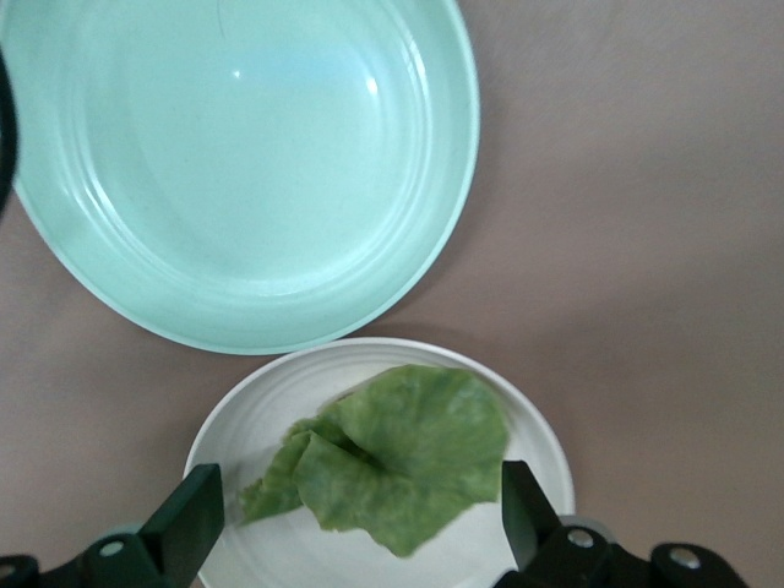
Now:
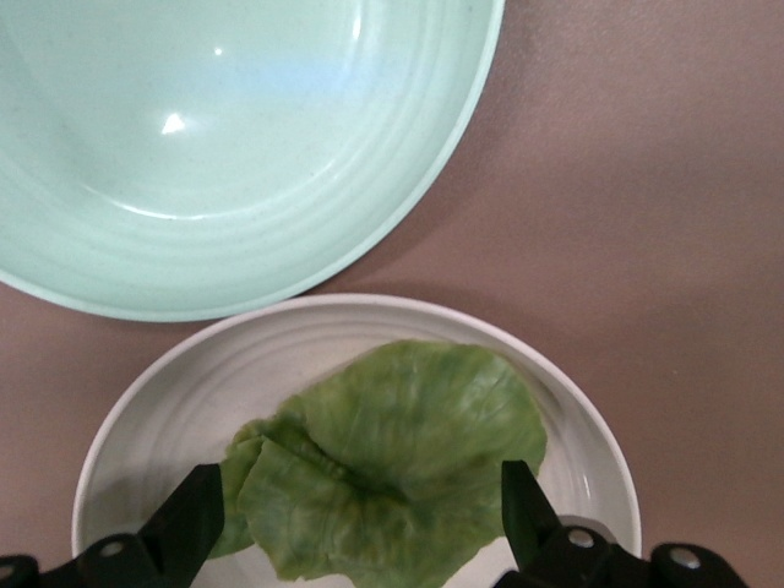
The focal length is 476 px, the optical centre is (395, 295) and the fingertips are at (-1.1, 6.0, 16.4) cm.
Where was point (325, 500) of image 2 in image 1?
[354, 475]
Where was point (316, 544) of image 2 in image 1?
[347, 505]
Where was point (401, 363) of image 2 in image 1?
[407, 380]
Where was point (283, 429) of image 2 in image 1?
[323, 426]
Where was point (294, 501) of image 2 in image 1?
[332, 476]
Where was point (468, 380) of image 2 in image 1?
[453, 393]
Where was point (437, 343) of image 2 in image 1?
[432, 367]
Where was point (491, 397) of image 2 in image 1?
[469, 405]
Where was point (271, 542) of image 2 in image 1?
[315, 504]
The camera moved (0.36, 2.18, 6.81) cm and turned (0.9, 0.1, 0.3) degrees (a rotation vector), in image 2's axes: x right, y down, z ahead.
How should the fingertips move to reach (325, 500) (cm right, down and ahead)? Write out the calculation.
Match in image 1: (354, 475)
Lens distortion: small
Without the rotation = (354, 475) rotated by (-0.9, -0.1, -0.3) degrees = (354, 484)
Shift in x = 354 − 325 = 29 px
Pixels from centre = 354 − 395 = -41 px
Depth = (focal length × move right − pixels from centre × move ahead) ÷ shift = (476 × 0.36 − (-41) × 6.81) ÷ 29 = (171.36 − (-279.21)) ÷ 29 = 450.57 ÷ 29 = 15.5 cm
Right of the camera = (x − centre x) × depth ÷ focal length = (325 − 395) × 15.5 ÷ 476 = -2.3 cm
Down from the camera = (y − centre y) × depth ÷ focal length = (500 − 295) × 15.5 ÷ 476 = 6.7 cm
From the fingertips = (right, down, depth) − fingertips = (-2.3, 6.7, 15.5) − (-1.1, 6.0, 16.4) = (-1.2, 0.7, -0.9) cm
Between the fingers? yes
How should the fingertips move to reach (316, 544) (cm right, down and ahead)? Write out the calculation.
Match in image 1: (347, 505)
Lens distortion: small
Without the rotation = (347, 505) rotated by (-0.9, -0.1, -0.3) degrees = (347, 514)
Shift in x = 347 − 316 = 31 px
Pixels from centre = 347 − 395 = -48 px
Depth = (focal length × move right − pixels from centre × move ahead) ÷ shift = (476 × 0.36 − (-48) × 6.81) ÷ 31 = (171.36 − (-326.88)) ÷ 31 = 498.24 ÷ 31 = 16.1 cm
Right of the camera = (x − centre x) × depth ÷ focal length = (316 − 395) × 16.1 ÷ 476 = -2.7 cm
Down from the camera = (y − centre y) × depth ÷ focal length = (544 − 295) × 16.1 ÷ 476 = 8.4 cm
From the fingertips = (right, down, depth) − fingertips = (-2.7, 8.4, 16.1) − (-1.1, 6.0, 16.4) = (-1.6, 2.4, -0.3) cm
Between the fingers? no
